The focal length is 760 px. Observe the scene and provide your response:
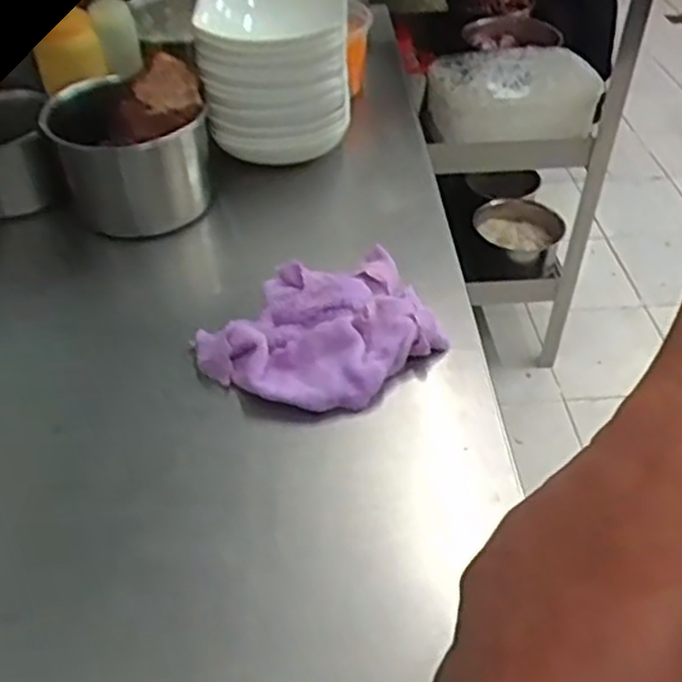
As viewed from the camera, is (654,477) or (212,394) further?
(212,394)

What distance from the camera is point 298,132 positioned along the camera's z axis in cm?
76.5

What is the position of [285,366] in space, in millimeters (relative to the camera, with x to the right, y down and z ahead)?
(-43, 20, 590)

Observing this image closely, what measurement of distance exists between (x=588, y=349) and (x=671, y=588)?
5.576 feet

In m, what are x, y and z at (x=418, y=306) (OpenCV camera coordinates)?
(0.062, -0.028, 0.610)

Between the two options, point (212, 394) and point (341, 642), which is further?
point (212, 394)

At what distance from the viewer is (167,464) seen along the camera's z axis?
54.2 cm

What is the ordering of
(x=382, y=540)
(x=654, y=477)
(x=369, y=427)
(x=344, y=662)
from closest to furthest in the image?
(x=654, y=477)
(x=344, y=662)
(x=382, y=540)
(x=369, y=427)

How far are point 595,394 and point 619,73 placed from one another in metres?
0.712

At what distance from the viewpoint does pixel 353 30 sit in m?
0.886

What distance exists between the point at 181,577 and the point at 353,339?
8.54 inches

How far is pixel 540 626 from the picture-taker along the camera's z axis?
8.90 inches

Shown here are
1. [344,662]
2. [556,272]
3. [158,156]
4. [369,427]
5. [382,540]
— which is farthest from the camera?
[556,272]

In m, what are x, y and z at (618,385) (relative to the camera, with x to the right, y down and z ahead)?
(0.648, 0.105, 1.785)

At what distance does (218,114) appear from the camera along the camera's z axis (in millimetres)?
745

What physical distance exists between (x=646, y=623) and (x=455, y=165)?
1.248 meters

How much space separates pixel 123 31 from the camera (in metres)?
0.742

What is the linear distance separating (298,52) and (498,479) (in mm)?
416

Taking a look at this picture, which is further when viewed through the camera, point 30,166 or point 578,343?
point 578,343

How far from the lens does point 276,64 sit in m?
0.699

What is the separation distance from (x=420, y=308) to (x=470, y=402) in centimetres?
8.7

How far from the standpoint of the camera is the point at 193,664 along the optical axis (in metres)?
0.441

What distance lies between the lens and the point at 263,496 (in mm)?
519
